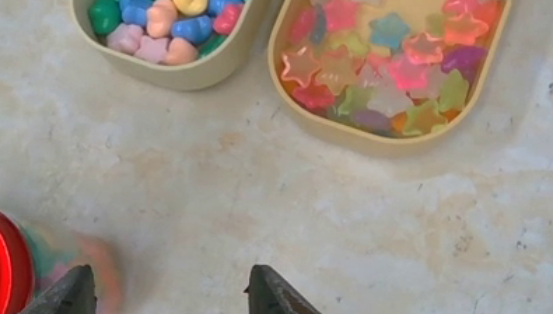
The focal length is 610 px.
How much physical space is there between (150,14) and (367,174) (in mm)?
150

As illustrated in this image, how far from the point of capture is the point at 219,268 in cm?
32.9

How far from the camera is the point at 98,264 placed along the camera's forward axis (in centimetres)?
31.4

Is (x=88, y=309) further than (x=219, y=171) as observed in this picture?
No

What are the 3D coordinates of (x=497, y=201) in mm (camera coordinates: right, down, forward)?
(110, 23, 325)

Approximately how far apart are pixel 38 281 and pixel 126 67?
14.5cm

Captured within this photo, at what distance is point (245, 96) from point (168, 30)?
0.058 metres

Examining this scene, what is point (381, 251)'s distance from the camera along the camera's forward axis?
32.3cm

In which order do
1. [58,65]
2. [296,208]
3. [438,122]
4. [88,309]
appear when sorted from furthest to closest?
[58,65], [296,208], [438,122], [88,309]

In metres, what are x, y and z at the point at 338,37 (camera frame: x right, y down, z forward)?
(0.032, -0.064, 0.339)

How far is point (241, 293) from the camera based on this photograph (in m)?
0.325

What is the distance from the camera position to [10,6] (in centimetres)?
38.1

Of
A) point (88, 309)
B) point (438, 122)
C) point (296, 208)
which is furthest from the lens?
point (296, 208)

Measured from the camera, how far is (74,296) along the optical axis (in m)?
0.114

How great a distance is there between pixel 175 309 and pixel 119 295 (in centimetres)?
3.3

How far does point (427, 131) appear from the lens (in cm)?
31.3

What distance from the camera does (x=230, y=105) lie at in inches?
13.79

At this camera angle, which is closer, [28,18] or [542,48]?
[542,48]

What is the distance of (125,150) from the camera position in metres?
0.350

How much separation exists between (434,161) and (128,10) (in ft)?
0.619

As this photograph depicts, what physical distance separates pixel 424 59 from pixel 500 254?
105mm

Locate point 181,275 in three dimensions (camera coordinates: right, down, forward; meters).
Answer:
(-0.053, 0.066, 0.330)

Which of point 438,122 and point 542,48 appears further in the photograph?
point 542,48
